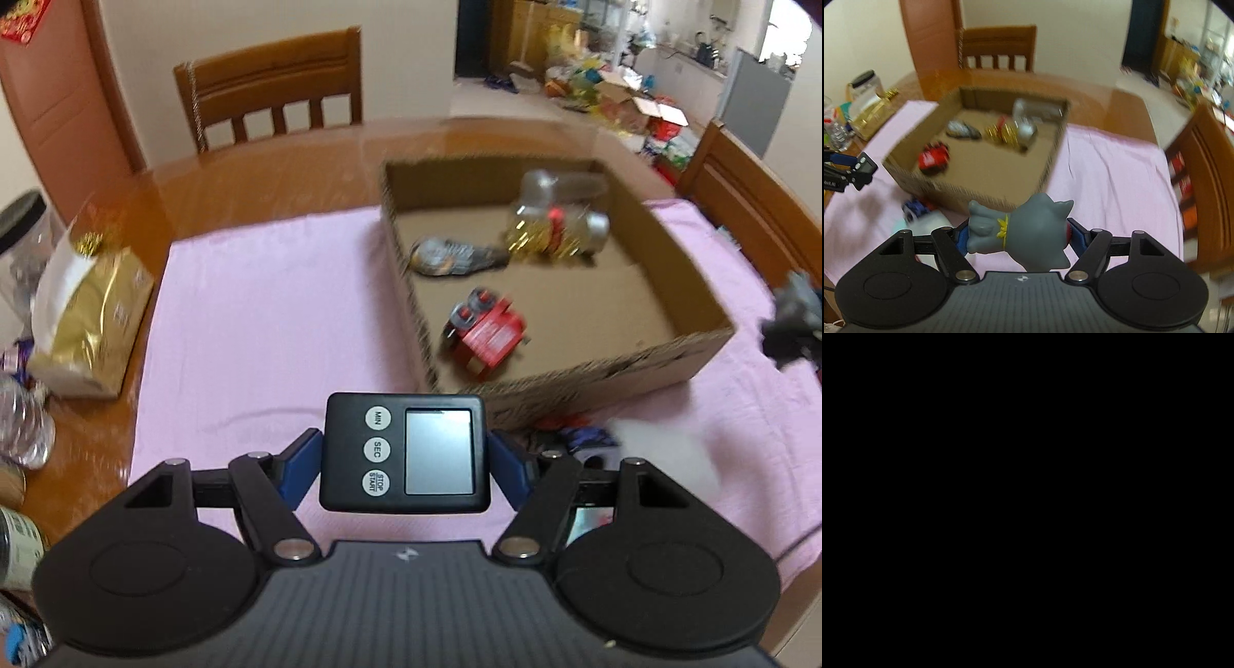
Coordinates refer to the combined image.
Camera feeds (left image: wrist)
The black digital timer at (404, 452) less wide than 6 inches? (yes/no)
Yes

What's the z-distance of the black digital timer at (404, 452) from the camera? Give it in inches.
5 inches

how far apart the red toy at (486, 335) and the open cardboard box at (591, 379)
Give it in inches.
3 inches

